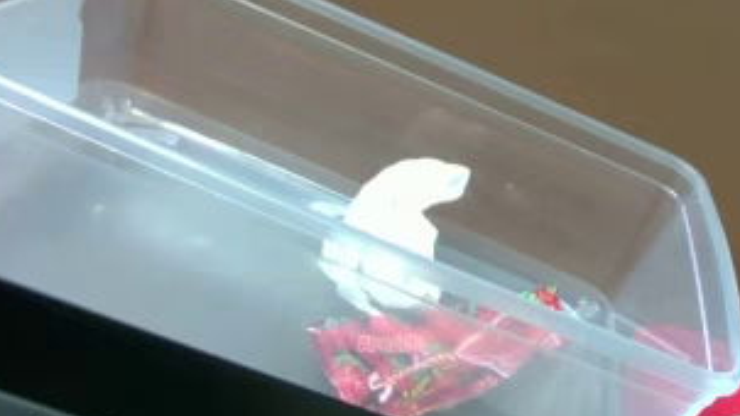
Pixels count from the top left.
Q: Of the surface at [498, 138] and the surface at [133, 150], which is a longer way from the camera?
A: The surface at [498, 138]
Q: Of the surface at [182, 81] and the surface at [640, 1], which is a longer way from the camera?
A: The surface at [640, 1]
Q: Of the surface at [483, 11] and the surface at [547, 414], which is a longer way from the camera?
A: The surface at [483, 11]
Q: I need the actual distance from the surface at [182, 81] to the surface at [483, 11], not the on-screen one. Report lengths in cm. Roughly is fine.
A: 23 centimetres
